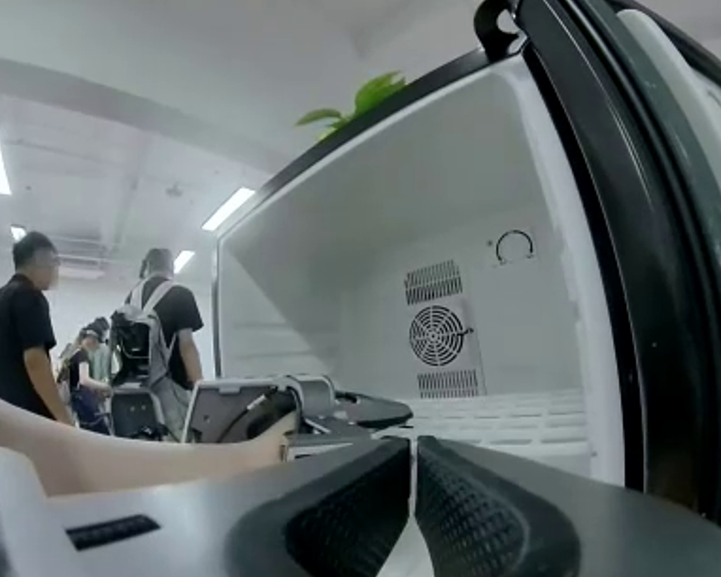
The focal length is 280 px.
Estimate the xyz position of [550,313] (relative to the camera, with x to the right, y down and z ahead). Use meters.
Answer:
(0.209, 0.028, 0.271)

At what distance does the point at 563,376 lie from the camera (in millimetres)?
255

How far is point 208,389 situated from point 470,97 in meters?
0.273

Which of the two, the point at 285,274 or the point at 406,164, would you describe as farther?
the point at 285,274

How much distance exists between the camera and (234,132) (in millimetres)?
1321

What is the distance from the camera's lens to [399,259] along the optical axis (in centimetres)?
41.4

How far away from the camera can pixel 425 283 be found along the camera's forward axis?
386 mm

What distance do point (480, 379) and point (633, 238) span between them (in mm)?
290

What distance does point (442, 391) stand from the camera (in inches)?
13.93

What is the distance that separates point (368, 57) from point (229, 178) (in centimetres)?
190.9

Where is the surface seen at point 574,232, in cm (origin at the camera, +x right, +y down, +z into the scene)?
(9.9, -2.7, 10.9)

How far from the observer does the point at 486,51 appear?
0.139m

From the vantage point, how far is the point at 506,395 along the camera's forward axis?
11.66 inches

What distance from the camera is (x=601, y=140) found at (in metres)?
0.075

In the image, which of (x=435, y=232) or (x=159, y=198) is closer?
(x=435, y=232)

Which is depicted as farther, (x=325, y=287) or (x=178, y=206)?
(x=178, y=206)

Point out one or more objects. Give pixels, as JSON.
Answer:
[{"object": "shelf", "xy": [508, 419]}]

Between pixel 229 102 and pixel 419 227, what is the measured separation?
1512 mm
